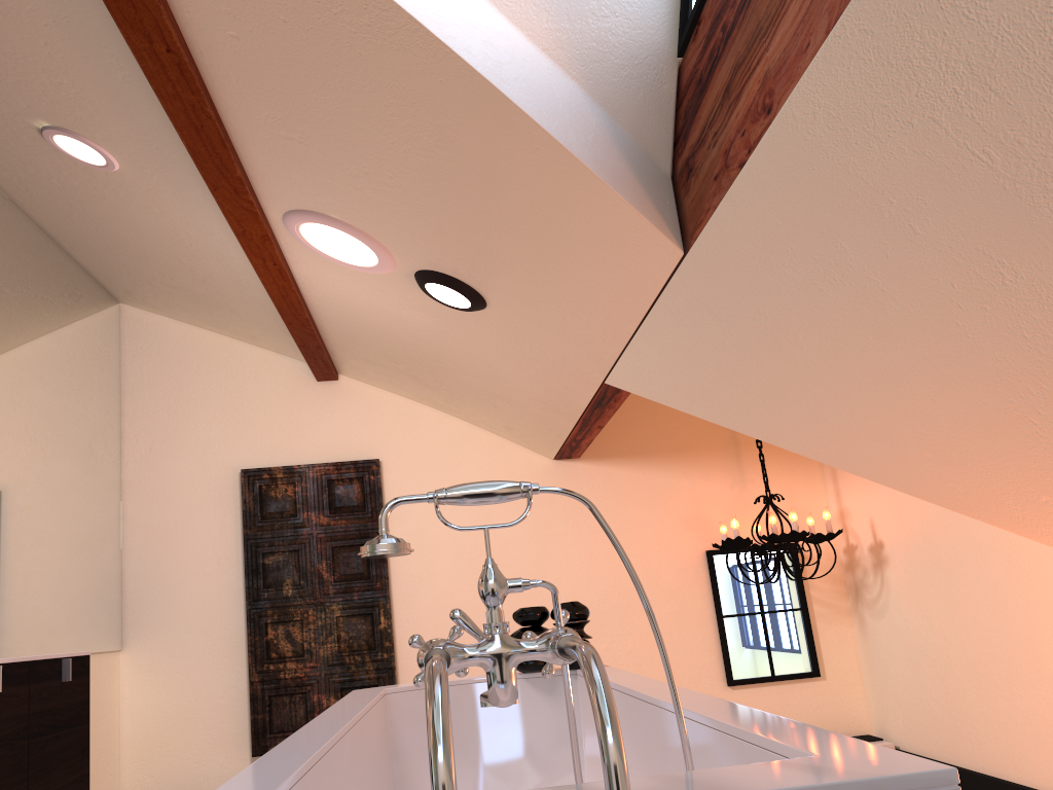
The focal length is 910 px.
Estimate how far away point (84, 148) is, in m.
2.650
